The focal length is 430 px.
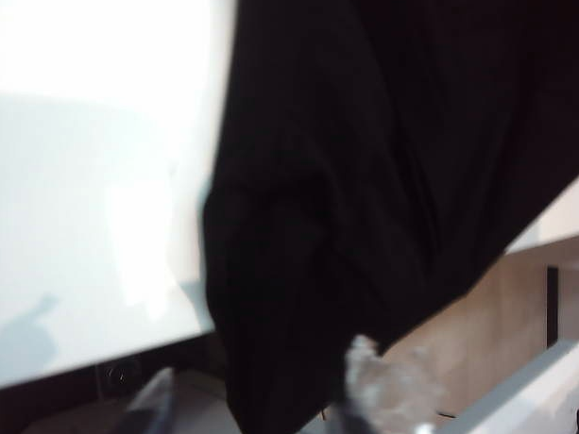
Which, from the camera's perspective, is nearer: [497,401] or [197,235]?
[197,235]

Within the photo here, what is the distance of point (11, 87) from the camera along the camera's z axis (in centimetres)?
12.8

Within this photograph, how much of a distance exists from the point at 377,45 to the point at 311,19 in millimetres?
47

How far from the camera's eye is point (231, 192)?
177 millimetres

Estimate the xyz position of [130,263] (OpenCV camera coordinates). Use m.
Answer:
(-0.056, 0.017, 0.153)

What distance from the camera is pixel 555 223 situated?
15.43 inches

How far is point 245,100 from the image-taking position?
0.590ft

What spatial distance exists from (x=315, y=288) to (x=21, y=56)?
14.6cm

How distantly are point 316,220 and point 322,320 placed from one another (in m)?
0.049

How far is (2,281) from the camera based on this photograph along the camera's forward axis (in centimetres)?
12.8

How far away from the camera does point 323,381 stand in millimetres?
209

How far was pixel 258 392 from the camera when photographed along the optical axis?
0.188 m

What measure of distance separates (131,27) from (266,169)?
7.2 cm

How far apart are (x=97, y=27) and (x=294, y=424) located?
180 mm

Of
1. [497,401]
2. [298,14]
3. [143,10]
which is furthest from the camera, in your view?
[497,401]

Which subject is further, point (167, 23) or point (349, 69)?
point (349, 69)

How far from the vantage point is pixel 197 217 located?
169 millimetres

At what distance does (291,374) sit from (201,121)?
11.9cm

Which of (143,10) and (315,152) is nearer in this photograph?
(143,10)

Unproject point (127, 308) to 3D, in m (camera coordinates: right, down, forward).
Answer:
(-0.057, 0.032, 0.153)

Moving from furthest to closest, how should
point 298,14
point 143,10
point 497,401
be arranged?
point 497,401 > point 298,14 > point 143,10

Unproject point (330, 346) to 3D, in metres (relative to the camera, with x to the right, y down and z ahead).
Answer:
(0.020, 0.064, 0.210)

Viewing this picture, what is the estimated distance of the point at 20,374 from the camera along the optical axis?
0.132m
